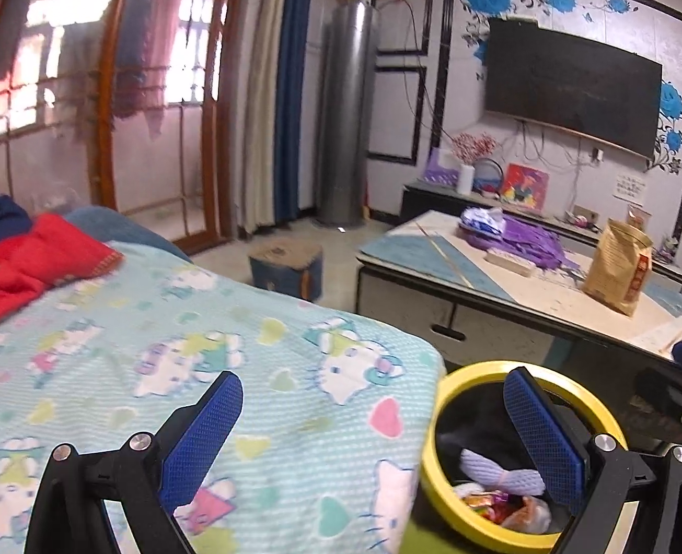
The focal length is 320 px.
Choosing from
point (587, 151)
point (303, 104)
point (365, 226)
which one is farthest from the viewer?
point (365, 226)

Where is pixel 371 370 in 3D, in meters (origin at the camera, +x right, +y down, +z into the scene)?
(0.028, 0.088, 0.293)

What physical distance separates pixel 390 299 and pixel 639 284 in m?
0.76

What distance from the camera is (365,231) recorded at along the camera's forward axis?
2467 mm

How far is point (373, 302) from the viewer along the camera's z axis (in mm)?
977

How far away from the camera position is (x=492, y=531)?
0.600ft

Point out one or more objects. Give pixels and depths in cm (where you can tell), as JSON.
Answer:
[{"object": "white foam fruit net", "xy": [503, 475]}, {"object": "cartoon-cat blanket", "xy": [276, 405], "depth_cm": 25.5}, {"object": "power strip", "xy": [511, 261], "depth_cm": 89.0}]

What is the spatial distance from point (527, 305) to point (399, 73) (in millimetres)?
2171

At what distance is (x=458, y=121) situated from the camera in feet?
6.67

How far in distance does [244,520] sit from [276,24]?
7.499 feet

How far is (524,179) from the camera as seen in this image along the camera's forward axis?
1870mm

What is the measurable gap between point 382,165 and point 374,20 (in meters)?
1.22

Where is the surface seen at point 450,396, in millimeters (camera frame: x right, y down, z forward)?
(131, 145, 355)

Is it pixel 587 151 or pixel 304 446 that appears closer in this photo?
pixel 304 446

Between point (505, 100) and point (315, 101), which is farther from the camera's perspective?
point (315, 101)

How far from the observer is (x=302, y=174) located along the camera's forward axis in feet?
8.07

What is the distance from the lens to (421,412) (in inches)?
10.04

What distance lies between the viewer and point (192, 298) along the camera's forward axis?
0.40 meters
